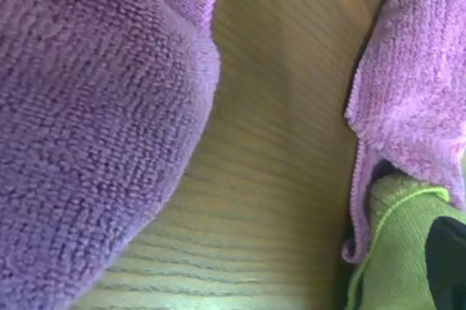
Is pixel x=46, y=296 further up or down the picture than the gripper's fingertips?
Down.
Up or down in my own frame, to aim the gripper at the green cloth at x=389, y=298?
Down.
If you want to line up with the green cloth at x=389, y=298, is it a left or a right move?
Right.
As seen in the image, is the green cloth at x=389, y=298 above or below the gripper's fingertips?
Below.
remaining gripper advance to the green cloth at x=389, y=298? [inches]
2.9 in.
